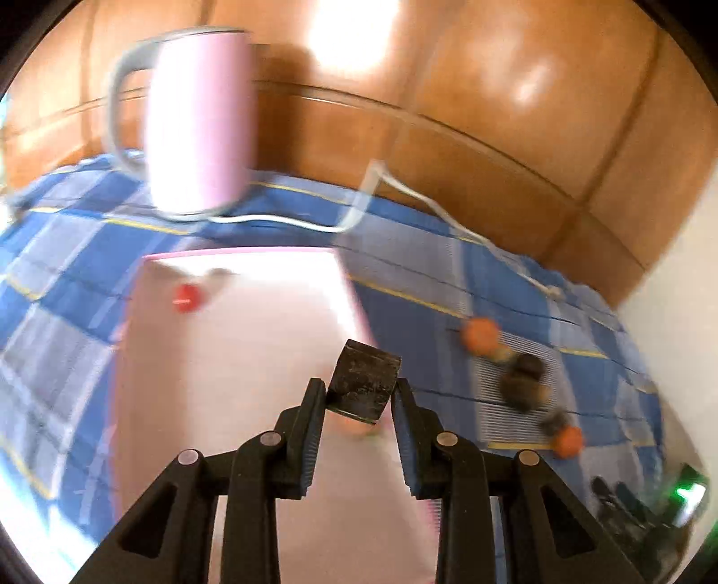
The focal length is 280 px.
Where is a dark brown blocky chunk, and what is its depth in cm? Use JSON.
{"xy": [365, 370], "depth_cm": 11.2}
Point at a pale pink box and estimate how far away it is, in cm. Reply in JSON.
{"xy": [233, 350], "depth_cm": 20.2}
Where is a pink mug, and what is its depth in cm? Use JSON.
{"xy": [202, 121], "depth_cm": 20.7}
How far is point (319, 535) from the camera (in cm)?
13.3
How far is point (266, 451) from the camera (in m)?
0.066
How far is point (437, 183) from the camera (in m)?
0.422
